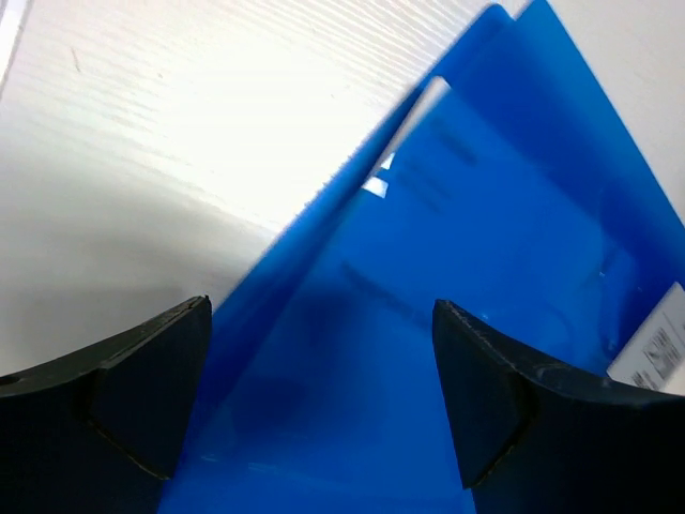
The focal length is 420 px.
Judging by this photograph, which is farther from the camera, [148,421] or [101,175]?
[101,175]

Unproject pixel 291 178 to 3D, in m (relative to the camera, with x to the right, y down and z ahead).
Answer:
(-0.019, -0.037, 0.188)

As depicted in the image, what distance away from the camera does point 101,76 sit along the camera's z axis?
6.27 inches

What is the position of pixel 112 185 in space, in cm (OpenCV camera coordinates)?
(-8.8, -3.0, 16.6)

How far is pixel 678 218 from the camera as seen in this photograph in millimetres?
264

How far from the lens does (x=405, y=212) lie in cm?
20.2

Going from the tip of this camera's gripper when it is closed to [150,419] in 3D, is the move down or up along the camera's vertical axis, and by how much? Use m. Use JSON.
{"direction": "down", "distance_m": 0.022}

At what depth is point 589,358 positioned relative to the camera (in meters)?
0.253

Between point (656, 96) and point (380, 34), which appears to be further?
point (656, 96)

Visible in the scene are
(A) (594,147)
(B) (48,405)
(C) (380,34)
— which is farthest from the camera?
(A) (594,147)

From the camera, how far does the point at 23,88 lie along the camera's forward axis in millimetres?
153

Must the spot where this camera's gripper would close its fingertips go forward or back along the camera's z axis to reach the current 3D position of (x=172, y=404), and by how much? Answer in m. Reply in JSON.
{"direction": "back", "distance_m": 0.034}

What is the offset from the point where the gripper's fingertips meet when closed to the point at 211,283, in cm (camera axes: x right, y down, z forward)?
(-4.8, -0.7, 3.4)

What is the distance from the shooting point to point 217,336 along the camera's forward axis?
185 millimetres

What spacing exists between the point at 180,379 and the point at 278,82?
12.7 centimetres

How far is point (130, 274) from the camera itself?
17.3 cm

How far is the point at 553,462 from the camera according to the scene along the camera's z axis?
0.066 metres

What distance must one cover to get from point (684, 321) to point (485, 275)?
149 mm

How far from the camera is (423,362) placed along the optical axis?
21.8cm

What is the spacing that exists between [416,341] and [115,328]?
0.460 feet

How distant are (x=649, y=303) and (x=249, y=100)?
0.268m

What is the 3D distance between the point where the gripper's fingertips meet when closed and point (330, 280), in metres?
0.048

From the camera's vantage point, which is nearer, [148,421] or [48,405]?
[48,405]

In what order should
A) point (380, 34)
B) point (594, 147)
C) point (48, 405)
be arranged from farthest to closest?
point (594, 147) > point (380, 34) > point (48, 405)

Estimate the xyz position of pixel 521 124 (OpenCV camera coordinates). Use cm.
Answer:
(9.7, -7.1, 21.7)

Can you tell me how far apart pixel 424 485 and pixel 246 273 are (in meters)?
0.154

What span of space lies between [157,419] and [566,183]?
0.748 ft
